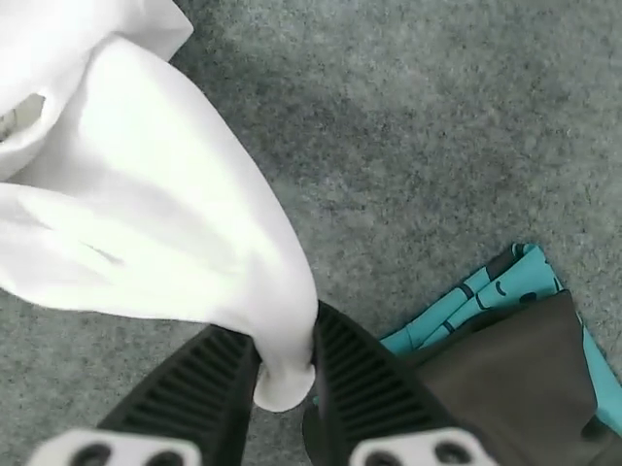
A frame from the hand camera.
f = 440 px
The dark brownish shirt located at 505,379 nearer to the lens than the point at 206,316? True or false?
False
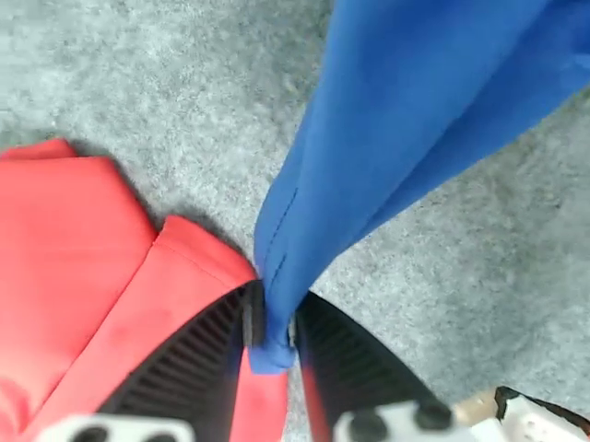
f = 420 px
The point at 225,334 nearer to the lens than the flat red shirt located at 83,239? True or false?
True
